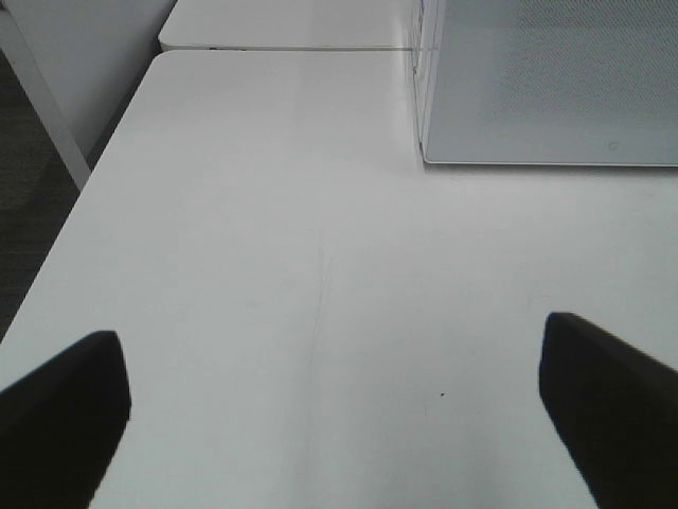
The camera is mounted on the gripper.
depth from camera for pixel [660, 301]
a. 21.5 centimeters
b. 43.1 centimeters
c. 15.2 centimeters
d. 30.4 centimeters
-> b
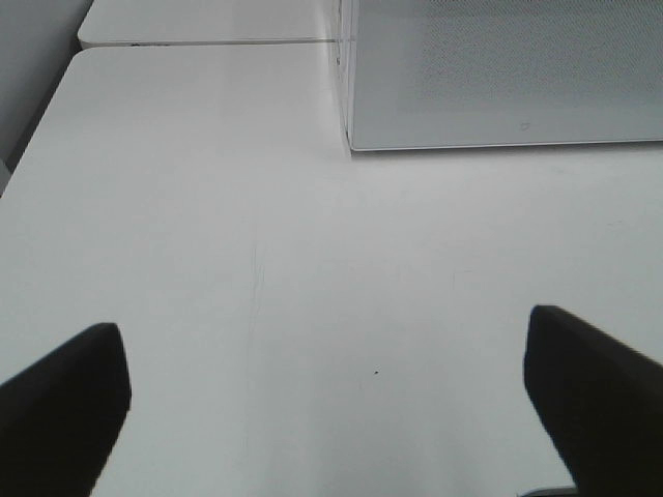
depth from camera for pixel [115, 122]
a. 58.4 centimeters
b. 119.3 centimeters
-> a
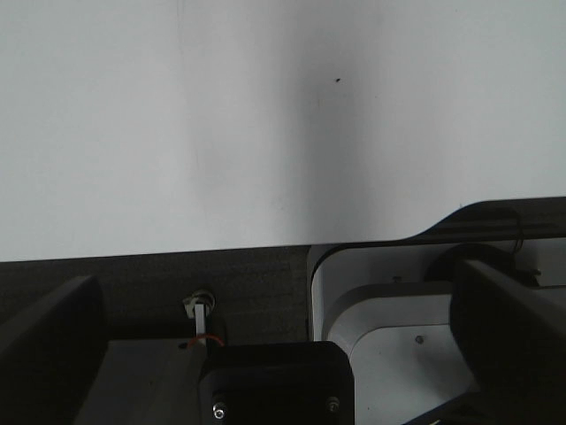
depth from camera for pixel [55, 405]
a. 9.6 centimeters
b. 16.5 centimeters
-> a
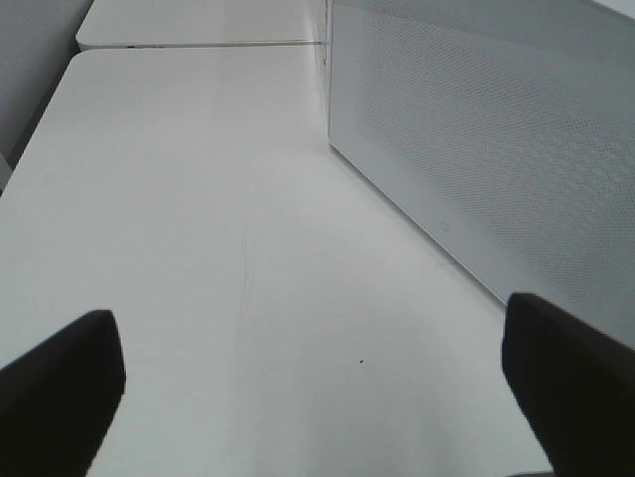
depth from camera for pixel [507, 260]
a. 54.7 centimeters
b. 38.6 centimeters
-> b
